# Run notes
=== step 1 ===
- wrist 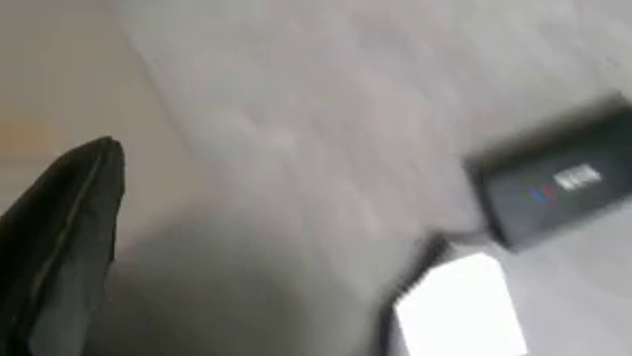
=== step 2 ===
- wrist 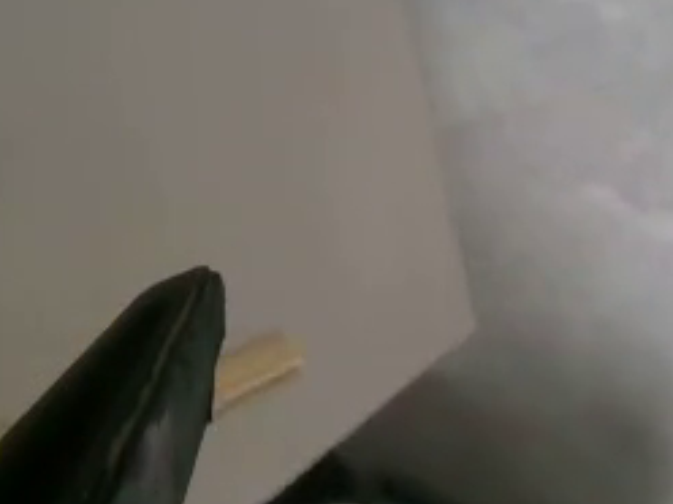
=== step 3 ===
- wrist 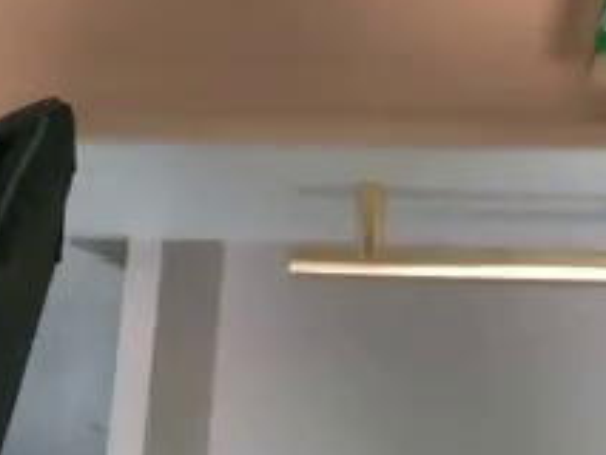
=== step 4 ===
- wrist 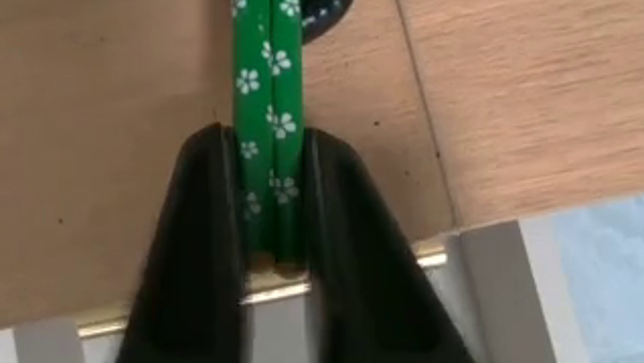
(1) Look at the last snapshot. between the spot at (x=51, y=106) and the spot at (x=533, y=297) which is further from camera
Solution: The spot at (x=533, y=297)
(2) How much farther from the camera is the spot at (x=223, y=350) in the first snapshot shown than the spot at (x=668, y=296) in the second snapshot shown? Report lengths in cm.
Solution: 10.3 cm
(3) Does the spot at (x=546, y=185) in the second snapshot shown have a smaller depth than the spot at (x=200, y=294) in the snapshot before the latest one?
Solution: No
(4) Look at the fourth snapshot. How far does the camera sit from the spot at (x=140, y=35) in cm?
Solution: 12.9 cm
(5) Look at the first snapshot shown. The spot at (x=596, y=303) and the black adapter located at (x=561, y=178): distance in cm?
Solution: 16.2 cm
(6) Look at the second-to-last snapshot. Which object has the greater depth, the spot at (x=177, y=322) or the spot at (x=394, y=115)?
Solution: The spot at (x=177, y=322)
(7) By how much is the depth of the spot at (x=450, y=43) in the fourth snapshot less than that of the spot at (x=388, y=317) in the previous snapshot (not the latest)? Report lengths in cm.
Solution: 44.8 cm
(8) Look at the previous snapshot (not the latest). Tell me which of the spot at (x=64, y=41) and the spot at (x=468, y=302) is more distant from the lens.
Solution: The spot at (x=468, y=302)
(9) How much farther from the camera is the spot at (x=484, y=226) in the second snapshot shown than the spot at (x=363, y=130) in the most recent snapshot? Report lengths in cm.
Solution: 59.2 cm
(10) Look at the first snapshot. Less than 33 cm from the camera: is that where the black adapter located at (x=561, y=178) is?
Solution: No
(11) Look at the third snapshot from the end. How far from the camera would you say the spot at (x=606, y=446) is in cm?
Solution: 70.8 cm
